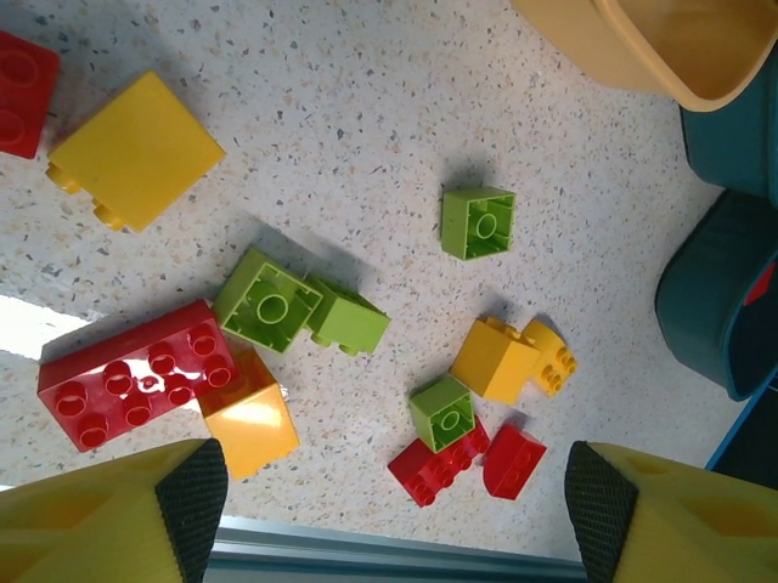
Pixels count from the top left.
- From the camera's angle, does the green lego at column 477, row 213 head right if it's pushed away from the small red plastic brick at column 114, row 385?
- Yes
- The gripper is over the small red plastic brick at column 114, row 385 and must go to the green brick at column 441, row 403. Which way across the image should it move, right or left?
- Right
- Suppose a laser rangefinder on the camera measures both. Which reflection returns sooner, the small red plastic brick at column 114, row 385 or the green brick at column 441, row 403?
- The small red plastic brick
